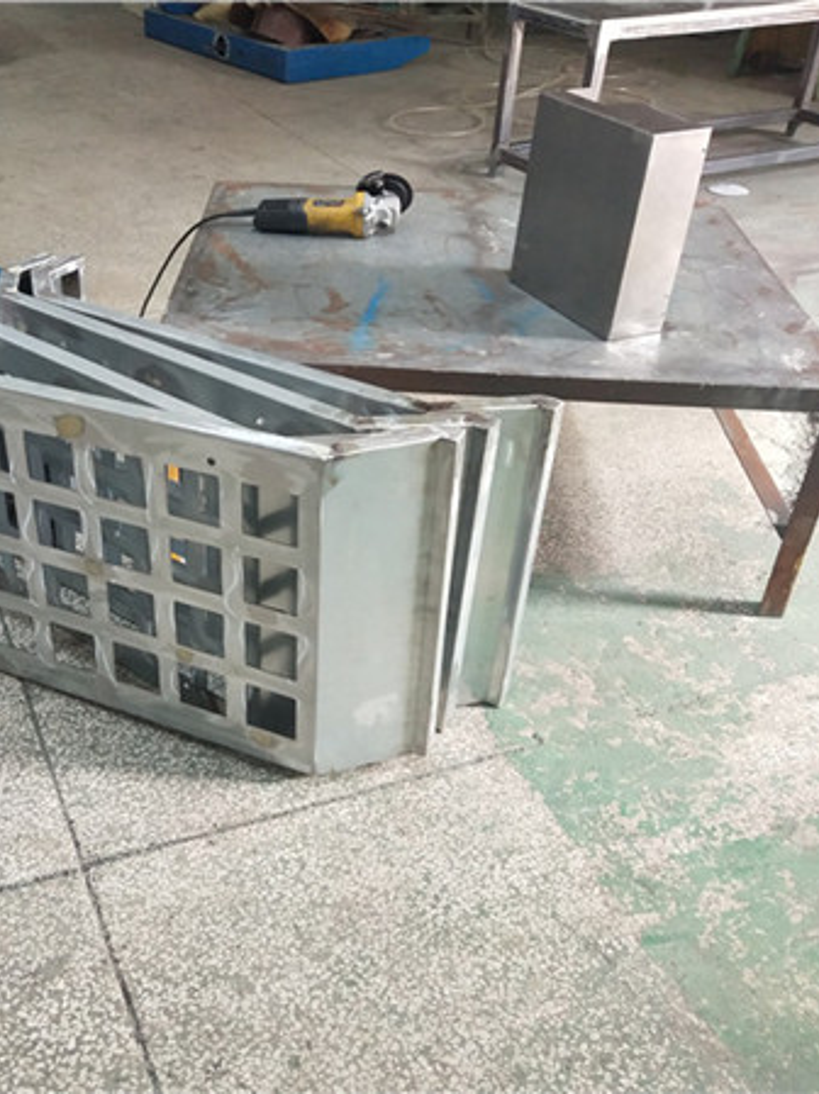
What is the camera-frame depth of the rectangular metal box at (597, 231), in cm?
220.4
